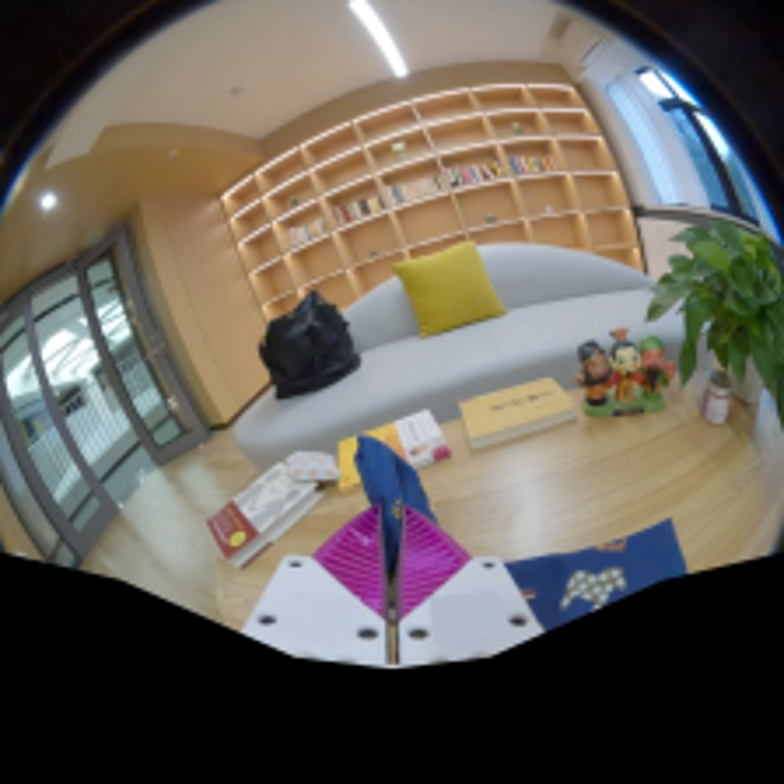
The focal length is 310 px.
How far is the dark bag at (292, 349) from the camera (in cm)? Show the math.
Physical span ≈ 34.2 cm
Endpoints: (263, 362), (344, 328)
Span in the image = sqrt((344 - 263)^2 + (362 - 328)^2) = 88 px
Depth = focal length * physical span / span in the image = 310 * 34.2 / 88 = 120.5 cm
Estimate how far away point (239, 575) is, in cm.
38.5
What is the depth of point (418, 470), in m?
0.506
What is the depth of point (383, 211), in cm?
238.4
